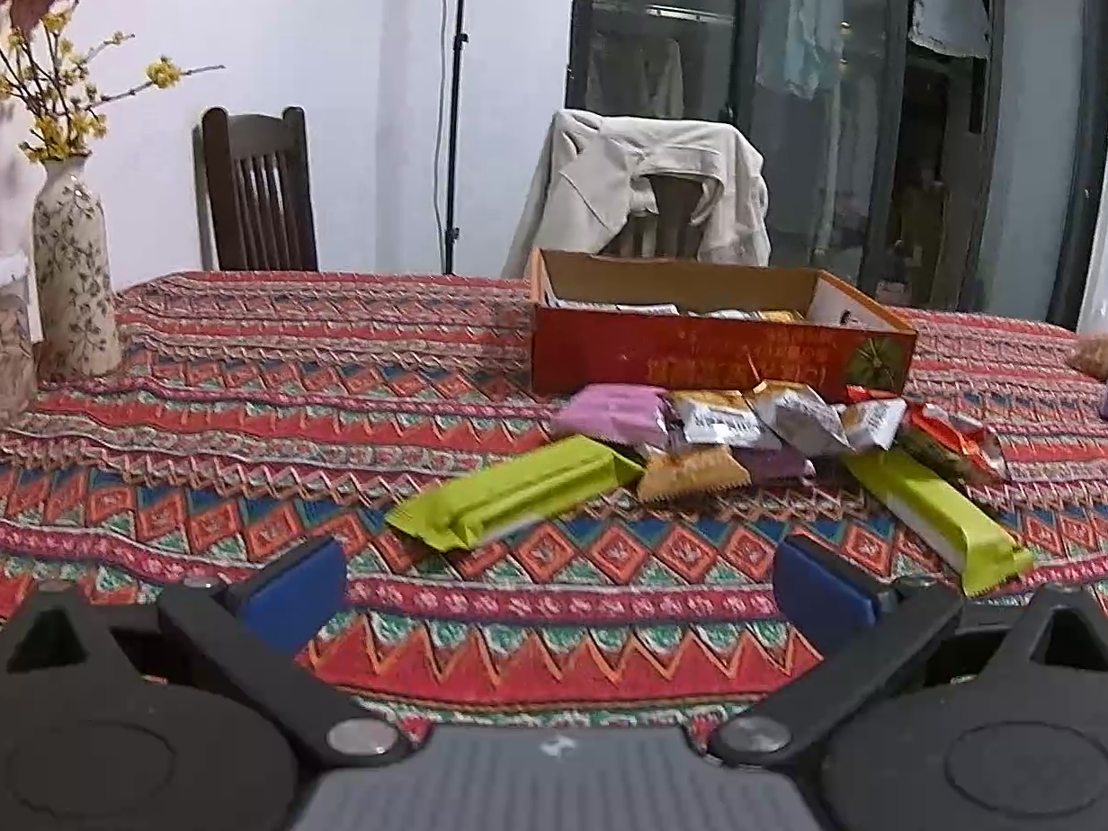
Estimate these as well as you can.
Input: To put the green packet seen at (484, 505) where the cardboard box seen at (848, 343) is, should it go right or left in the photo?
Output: Right
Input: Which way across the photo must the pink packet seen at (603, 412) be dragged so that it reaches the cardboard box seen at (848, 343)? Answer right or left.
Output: Right
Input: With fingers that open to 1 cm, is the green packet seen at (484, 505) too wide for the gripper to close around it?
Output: Yes
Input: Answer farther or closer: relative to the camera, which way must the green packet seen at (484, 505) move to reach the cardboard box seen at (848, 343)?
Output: Farther
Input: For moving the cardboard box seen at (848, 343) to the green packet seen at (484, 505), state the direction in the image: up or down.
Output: Down
